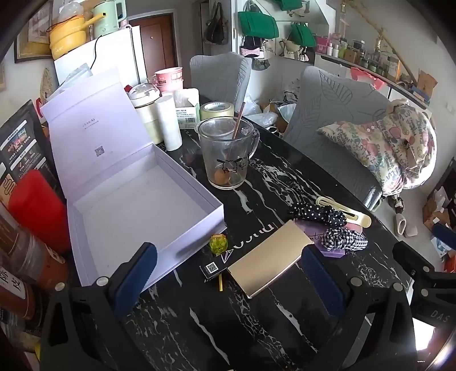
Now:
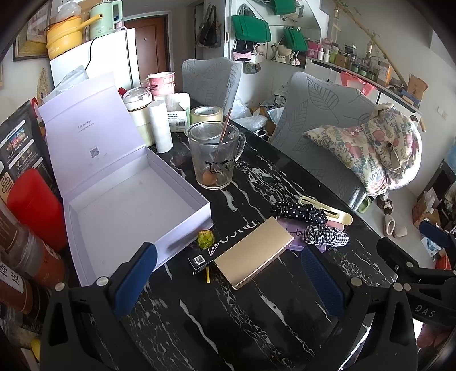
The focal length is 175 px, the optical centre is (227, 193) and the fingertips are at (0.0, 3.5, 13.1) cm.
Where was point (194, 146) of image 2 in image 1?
[205, 143]
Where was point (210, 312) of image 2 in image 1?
[222, 322]
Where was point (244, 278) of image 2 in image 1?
[260, 287]
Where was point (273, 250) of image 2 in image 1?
[292, 256]
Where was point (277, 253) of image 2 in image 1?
[296, 259]
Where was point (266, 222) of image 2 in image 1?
[285, 226]
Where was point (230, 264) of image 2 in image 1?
[245, 272]
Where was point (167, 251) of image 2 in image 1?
[176, 257]
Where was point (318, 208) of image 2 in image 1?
[337, 209]
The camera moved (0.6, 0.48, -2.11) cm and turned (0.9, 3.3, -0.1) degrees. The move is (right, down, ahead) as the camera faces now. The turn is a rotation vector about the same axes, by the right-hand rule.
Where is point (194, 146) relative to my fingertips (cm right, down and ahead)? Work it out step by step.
Match in image 1: (205, 143)
Lens distortion: small
Corrected for the turn = (205, 143) rotated by (-0.9, -3.3, 0.1) degrees = (195, 145)
Parallax in x = 195 − 194 = 1 px, too small to triangulate
Depth by eye ≈ 26.6 cm
Right of the camera ≈ -5.1 cm
Down from the camera ≈ -7.4 cm
Offset = (right, down, depth) − fingertips = (-5.1, -7.4, 26.6) − (0.0, 3.5, 13.1) = (-5.1, -10.9, 13.5) cm
Would the fingertips close on that exact spot? no
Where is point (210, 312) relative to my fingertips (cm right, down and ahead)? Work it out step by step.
Match in image 1: (222, 322)
Lens distortion: too large to triangulate
Depth by eye ≈ 19.2 cm
Right of the camera ≈ -2.2 cm
Down from the camera ≈ 15.7 cm
Offset = (right, down, depth) − fingertips = (-2.2, 15.7, 19.2) − (0.0, 3.5, 13.1) = (-2.2, 12.2, 6.1) cm
Would the fingertips close on that exact spot? no
